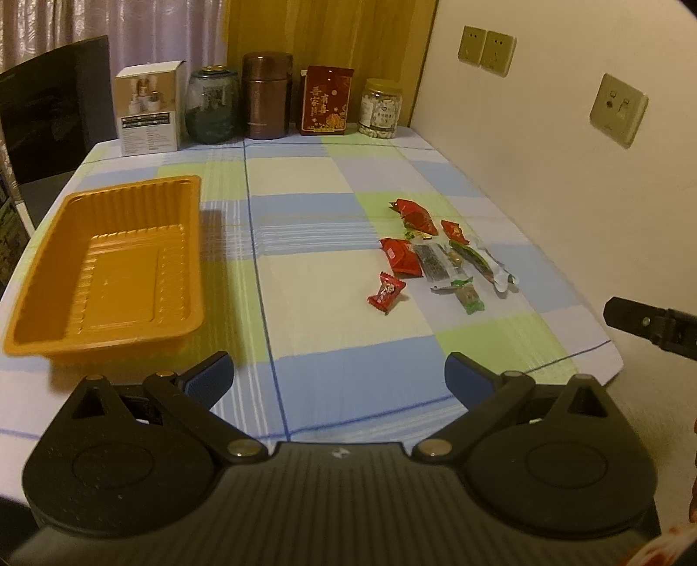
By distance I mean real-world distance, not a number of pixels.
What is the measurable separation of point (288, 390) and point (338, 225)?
262 millimetres

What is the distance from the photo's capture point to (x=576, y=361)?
33.2cm

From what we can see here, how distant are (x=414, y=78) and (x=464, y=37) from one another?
0.213m

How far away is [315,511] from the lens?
0.143ft

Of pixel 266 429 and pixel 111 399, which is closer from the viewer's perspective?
pixel 111 399

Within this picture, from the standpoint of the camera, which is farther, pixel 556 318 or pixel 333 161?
pixel 333 161

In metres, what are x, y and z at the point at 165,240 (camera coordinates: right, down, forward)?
(-0.237, -0.046, 0.398)

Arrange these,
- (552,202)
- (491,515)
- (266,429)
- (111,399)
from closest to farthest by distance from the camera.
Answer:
(491,515)
(111,399)
(266,429)
(552,202)

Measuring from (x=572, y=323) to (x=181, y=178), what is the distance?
0.594 m

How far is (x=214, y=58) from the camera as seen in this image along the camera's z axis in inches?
46.75

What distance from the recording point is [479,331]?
35.4 cm

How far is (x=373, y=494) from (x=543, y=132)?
607 millimetres

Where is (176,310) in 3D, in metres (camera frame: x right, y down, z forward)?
(-0.176, 0.038, 0.321)

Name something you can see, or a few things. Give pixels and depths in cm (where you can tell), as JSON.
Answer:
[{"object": "dark glass jar", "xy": [212, 107]}, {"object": "red tin", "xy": [326, 100], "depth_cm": 65.8}, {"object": "empty orange tray", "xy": [109, 266], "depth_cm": 34.7}, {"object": "white box", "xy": [148, 114], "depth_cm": 51.7}, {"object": "brown canister", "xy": [267, 96], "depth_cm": 60.8}, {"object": "dark chair", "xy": [52, 113]}]

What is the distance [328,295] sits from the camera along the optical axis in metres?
0.370

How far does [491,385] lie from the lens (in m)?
0.093

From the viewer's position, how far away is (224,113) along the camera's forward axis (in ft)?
1.968

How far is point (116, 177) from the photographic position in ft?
1.642
